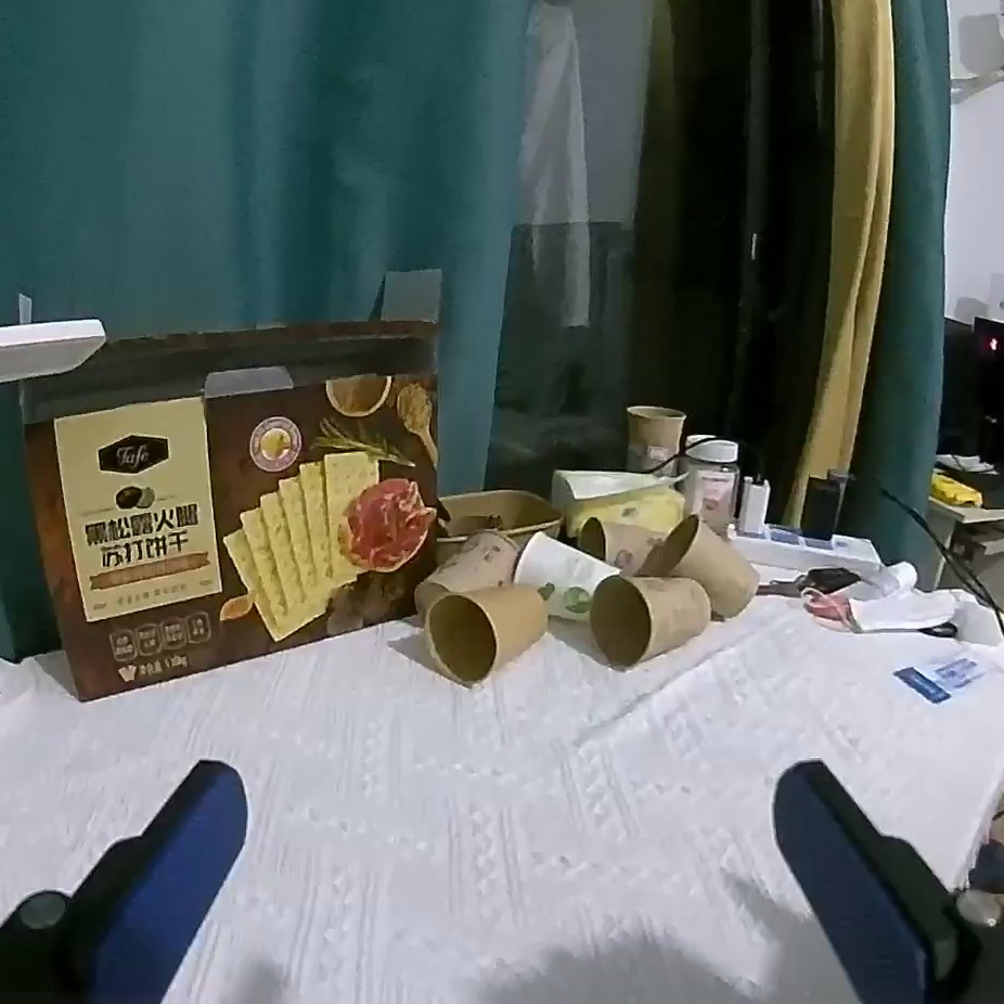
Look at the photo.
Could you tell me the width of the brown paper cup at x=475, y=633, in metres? 0.094
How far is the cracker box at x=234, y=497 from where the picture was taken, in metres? 0.458
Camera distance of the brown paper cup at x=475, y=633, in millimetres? 521
